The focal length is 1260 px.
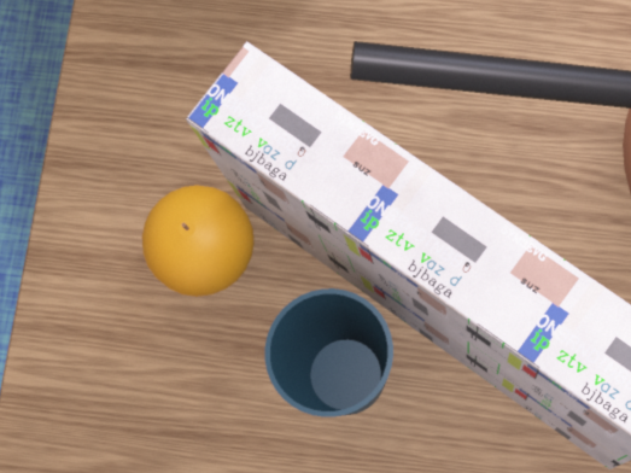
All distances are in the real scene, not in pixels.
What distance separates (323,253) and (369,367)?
0.272 ft

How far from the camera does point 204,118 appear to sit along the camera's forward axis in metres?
0.664

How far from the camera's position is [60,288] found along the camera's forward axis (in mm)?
846

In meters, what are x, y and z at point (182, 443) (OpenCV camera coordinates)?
(-0.085, 0.133, 0.812)

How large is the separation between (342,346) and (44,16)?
92.6cm

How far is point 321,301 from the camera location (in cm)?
72.8

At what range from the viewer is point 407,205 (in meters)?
0.640

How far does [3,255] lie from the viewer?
1.525 m

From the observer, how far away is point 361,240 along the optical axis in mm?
638

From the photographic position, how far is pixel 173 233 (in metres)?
0.778

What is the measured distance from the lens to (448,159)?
836mm

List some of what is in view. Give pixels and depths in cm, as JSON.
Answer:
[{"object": "box", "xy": [445, 262], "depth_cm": 63.1}, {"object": "cup", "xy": [329, 352], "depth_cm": 81.1}]

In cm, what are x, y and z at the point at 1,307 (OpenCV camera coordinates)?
(-37.2, 8.4, 151.0)
